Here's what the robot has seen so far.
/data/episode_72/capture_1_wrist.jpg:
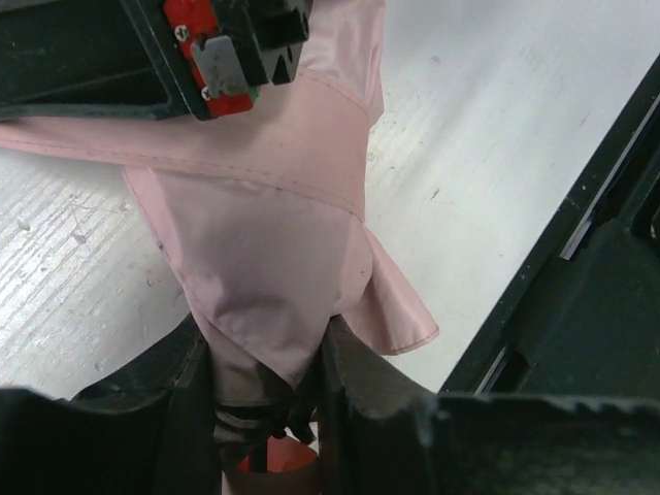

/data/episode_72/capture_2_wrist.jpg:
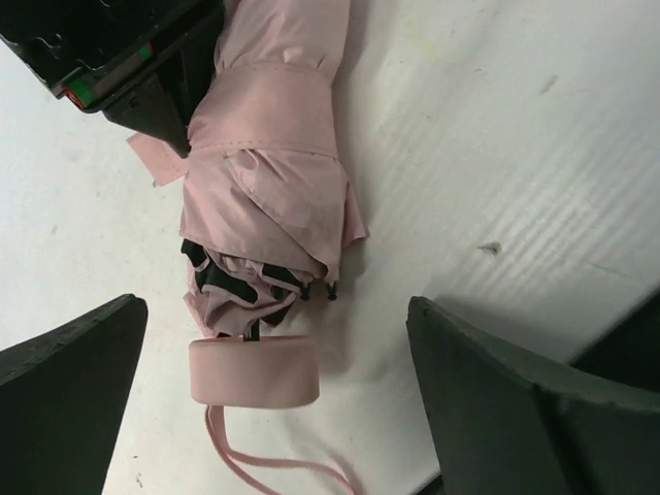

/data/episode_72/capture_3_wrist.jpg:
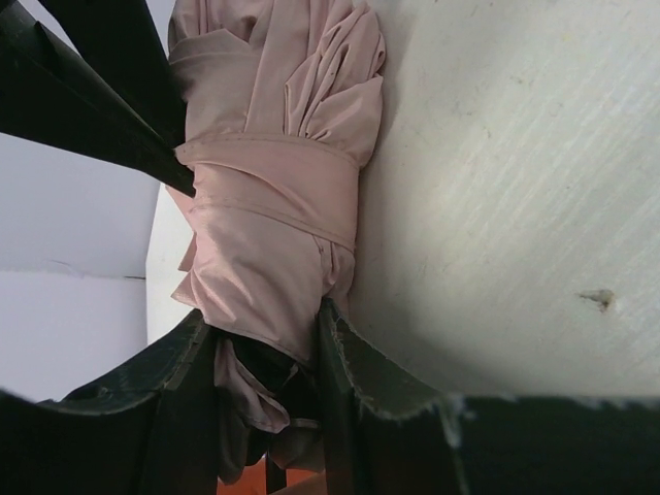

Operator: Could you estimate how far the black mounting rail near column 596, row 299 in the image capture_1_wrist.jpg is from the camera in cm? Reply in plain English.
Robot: Maybe 23.6 cm.
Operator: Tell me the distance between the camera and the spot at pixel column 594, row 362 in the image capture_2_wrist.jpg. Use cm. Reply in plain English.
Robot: That's 13.0 cm.
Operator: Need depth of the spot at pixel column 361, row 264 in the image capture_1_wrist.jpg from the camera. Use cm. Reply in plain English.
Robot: 12.3 cm.
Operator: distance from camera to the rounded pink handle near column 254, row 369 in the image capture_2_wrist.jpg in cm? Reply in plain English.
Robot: Looks like 15.3 cm.
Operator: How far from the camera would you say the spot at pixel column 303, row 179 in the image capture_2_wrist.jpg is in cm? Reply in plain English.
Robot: It's 15.4 cm away.
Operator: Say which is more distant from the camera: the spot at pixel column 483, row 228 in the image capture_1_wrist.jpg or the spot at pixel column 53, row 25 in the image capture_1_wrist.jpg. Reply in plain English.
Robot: My answer is the spot at pixel column 483, row 228 in the image capture_1_wrist.jpg.
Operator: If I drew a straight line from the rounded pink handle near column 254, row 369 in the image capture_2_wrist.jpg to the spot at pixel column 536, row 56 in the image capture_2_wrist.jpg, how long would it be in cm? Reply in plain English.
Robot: It's about 13.3 cm.
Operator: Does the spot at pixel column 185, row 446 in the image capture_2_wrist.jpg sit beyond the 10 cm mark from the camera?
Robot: yep
